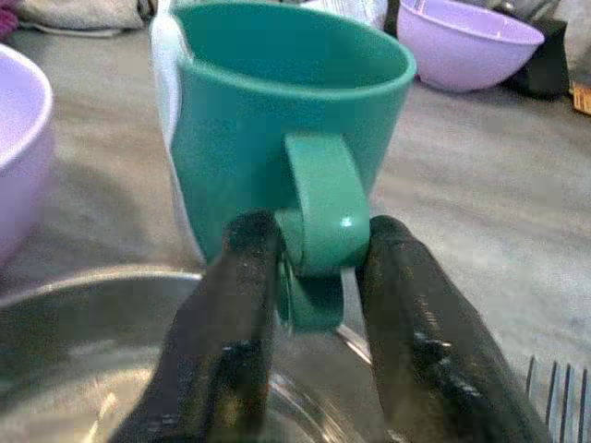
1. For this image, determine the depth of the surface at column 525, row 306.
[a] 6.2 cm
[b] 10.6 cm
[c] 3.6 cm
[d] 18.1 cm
[d] 18.1 cm
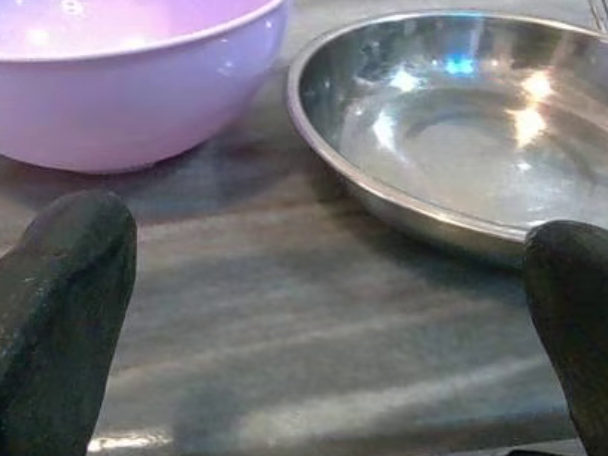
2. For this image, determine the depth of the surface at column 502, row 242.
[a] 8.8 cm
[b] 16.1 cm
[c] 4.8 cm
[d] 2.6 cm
[b] 16.1 cm
